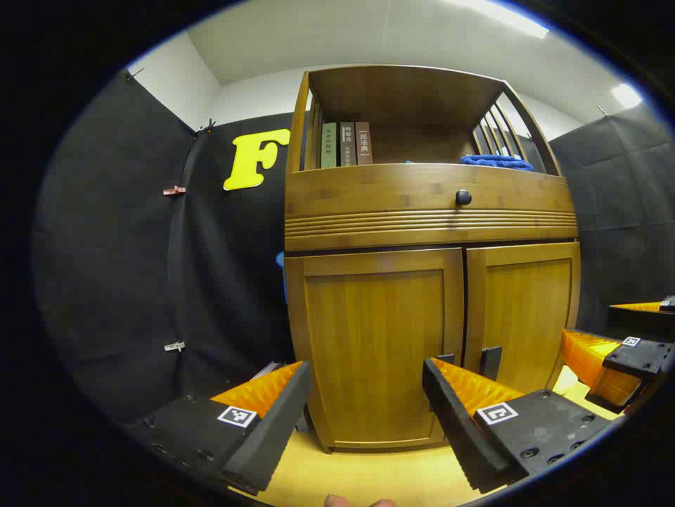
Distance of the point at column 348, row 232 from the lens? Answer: 341 mm
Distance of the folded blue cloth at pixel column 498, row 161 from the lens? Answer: 382 mm
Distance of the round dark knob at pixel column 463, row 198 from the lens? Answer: 295 mm
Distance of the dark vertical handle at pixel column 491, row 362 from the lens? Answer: 257 mm
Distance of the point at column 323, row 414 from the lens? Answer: 335 mm
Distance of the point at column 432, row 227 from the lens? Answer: 322 mm
